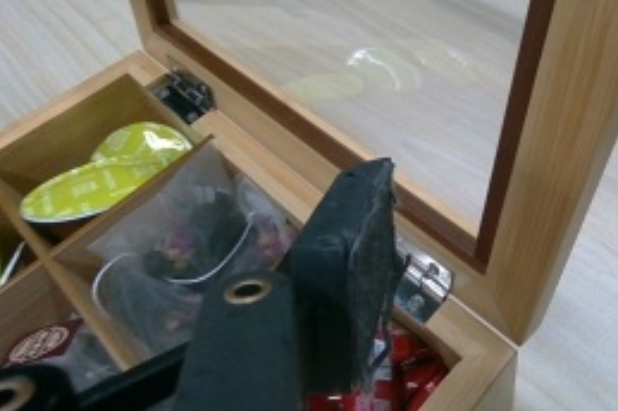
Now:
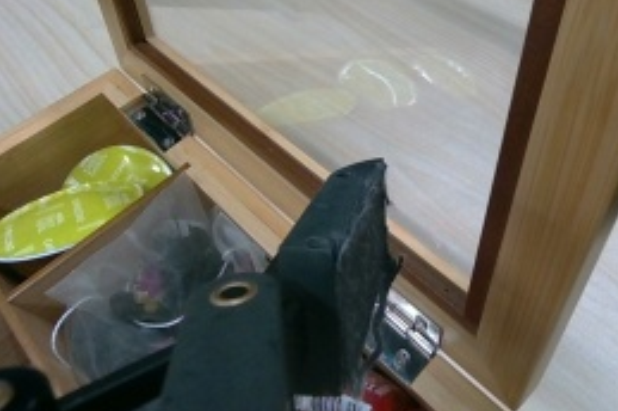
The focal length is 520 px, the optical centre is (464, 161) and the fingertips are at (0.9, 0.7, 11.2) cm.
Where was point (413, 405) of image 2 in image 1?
[427, 345]
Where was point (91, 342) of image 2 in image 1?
[127, 295]
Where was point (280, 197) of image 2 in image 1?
[302, 163]
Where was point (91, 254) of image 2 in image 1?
[124, 216]
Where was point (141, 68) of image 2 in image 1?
[166, 48]
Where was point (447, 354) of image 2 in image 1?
[457, 298]
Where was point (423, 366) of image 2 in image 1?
[435, 309]
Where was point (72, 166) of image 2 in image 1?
[99, 141]
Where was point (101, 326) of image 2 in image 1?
[136, 280]
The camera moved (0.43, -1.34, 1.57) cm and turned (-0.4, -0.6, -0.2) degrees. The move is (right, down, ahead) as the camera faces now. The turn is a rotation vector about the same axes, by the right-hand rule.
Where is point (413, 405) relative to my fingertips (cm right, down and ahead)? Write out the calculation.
Match in image 1: (427, 345)
Lens distortion: small
With the camera's turn undone = (427, 345) rotated by (0.4, 0.6, 0.2) degrees = (432, 341)
Parallax in y = 341 - 405 = -64 px
Pixels from centre = 341 - 161 = 180 px
Depth = (focal length × move down - pixels from centre × move ahead) / parallax = (520 × (-1.34) - 180 × 1.57) / (-64) = (-696.8 - 282.6) / (-64) = -979.4 / (-64) = 15.3 cm
Right of the camera = (x - centre x) × depth / focal length = (413 - 464) × 15.3 / 520 = -1.5 cm
Down from the camera = (y - centre y) × depth / focal length = (405 - 161) × 15.3 / 520 = 7.2 cm
From the fingertips = (right, down, depth) - fingertips = (-1.5, 7.2, 15.3) - (0.9, 0.7, 11.2) = (-2.4, 6.5, 4.1) cm
Between the fingers? no
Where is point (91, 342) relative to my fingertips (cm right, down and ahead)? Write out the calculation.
Match in image 1: (127, 295)
Lens distortion: small
With the camera's turn undone = (127, 295) rotated by (0.4, 0.6, 0.2) degrees = (135, 289)
Parallax in y = 289 - 342 = -53 px
Pixels from centre = 289 - 161 = 128 px
Depth = (focal length × move down - pixels from centre × move ahead) / parallax = (520 × (-1.34) - 128 × 1.57) / (-53) = (-696.8 - 200.96) / (-53) = -897.76 / (-53) = 16.9 cm
Right of the camera = (x - centre x) × depth / focal length = (91 - 464) × 16.9 / 520 = -12.1 cm
Down from the camera = (y - centre y) × depth / focal length = (342 - 161) × 16.9 / 520 = 5.9 cm
From the fingertips = (right, down, depth) - fingertips = (-12.1, 5.9, 16.9) - (0.9, 0.7, 11.2) = (-13.0, 5.2, 5.7) cm
Between the fingers? no
